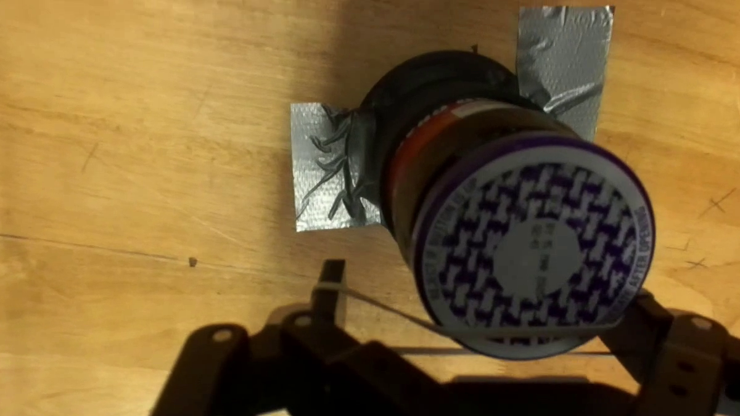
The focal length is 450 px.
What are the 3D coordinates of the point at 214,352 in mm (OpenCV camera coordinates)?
(-34, 32, 101)

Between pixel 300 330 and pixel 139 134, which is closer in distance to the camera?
pixel 300 330

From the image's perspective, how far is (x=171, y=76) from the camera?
0.229m

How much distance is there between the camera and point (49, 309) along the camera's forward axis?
26.6 cm

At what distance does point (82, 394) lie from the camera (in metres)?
0.284

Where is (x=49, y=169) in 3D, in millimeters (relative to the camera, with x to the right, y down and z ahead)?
(-167, -20, 241)

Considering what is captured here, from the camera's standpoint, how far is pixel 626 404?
3.40 inches

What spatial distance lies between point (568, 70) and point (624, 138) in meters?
0.051

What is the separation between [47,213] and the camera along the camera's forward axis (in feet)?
0.815

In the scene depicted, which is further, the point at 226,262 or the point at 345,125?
the point at 226,262

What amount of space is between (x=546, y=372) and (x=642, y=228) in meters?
0.218

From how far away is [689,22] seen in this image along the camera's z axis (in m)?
0.227

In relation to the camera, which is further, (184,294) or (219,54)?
(184,294)

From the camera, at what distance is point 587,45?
0.228 metres

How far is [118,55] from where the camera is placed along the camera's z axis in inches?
8.85

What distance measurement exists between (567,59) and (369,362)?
203mm

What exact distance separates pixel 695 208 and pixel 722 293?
6.3 cm

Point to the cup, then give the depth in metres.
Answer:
(534, 260), 0.119 metres
